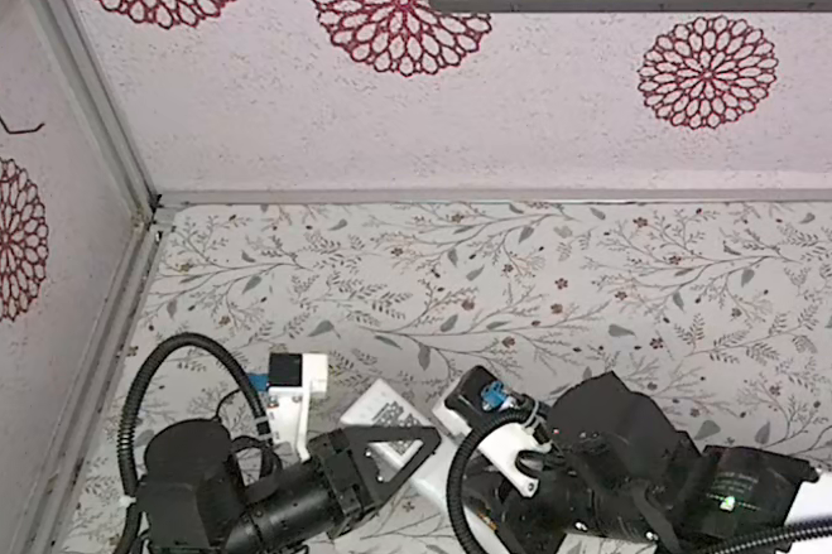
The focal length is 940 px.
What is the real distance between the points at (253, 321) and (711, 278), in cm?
55.4
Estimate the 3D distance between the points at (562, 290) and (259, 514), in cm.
54.9
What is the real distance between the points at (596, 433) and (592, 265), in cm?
61.8
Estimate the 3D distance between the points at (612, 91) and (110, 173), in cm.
65.2
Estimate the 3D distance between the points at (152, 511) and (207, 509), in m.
0.034
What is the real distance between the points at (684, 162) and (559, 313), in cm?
29.3
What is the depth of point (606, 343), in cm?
109.7
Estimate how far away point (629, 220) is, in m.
1.214
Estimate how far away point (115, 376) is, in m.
1.081
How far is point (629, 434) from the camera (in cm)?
55.3
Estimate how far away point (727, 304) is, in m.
1.131
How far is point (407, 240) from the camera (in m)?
1.192
